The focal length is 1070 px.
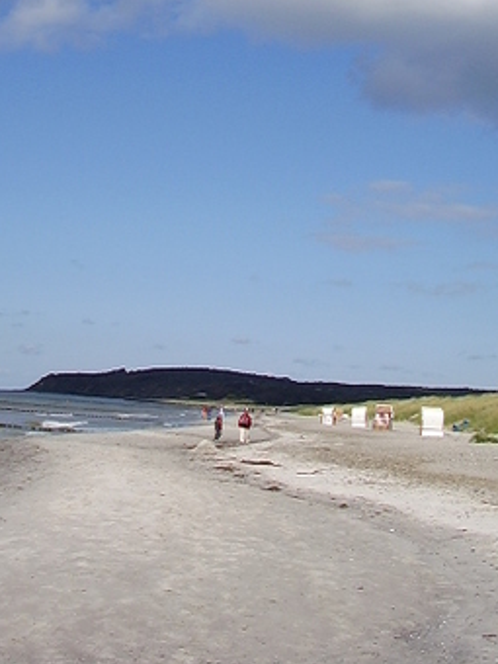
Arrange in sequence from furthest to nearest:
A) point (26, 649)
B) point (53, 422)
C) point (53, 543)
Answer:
1. point (53, 422)
2. point (53, 543)
3. point (26, 649)

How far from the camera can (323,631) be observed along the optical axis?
9732 mm

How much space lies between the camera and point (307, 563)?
13009 mm

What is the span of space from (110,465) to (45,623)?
18979 millimetres

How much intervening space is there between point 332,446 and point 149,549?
96.1ft

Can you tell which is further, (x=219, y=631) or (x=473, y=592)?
(x=473, y=592)

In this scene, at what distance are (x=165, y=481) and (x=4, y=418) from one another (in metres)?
52.7

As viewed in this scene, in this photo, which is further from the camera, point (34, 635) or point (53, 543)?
point (53, 543)

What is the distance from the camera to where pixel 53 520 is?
52.8ft

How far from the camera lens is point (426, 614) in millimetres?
10542

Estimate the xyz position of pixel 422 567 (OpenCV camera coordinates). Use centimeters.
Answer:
(209, 284, 1304)

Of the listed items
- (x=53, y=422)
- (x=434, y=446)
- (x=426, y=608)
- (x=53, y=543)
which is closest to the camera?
(x=426, y=608)

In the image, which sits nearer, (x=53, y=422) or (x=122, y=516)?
(x=122, y=516)

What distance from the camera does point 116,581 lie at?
11521 mm

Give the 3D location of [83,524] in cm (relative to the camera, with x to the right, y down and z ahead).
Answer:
(-244, 283, 1569)

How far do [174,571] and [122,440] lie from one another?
3347cm

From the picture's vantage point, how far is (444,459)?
32880 mm

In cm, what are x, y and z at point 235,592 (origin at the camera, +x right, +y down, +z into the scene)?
(-14, 272, 1121)

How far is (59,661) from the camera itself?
8493 mm

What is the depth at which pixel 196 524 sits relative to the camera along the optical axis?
16008 millimetres

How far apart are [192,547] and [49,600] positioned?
3554 mm

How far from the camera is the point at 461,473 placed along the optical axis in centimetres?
2707

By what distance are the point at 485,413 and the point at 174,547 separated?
153 feet
